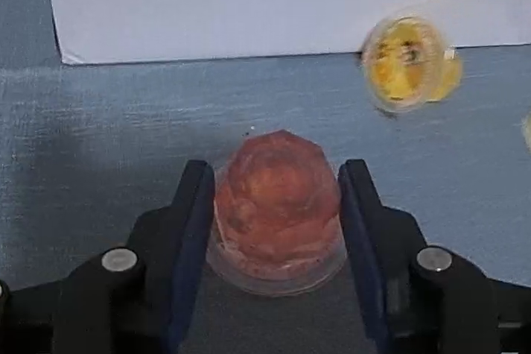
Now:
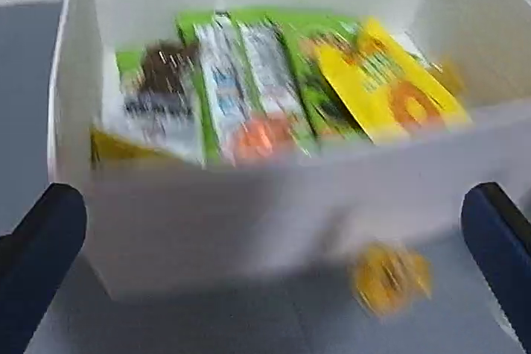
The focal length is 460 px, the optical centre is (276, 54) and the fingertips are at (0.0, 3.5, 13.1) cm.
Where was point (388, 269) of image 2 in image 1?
[413, 44]
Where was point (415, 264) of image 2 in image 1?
[448, 56]
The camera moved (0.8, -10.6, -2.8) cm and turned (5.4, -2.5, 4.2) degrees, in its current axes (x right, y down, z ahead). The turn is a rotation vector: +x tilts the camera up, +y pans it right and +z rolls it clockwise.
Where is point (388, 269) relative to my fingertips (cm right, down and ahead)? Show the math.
Match in image 1: (413, 44)
Lens distortion: too large to triangulate
Estimated depth ≈ 22.2 cm
Right of the camera ≈ 6.0 cm
Down from the camera ≈ 11.5 cm
Offset = (right, down, depth) - fingertips = (6.0, 11.5, 22.2) - (0.0, 3.5, 13.1) = (6.0, 8.0, 9.1) cm
Between the fingers? no
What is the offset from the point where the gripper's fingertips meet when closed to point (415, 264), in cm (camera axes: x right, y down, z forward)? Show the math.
Match in image 1: (448, 56)
Lens distortion: too large to triangulate
Estimated depth ≈ 22.5 cm
Right of the camera ≈ 7.6 cm
Down from the camera ≈ 11.5 cm
Offset = (right, down, depth) - fingertips = (7.6, 11.5, 22.5) - (0.0, 3.5, 13.1) = (7.6, 8.0, 9.4) cm
Between the fingers? no
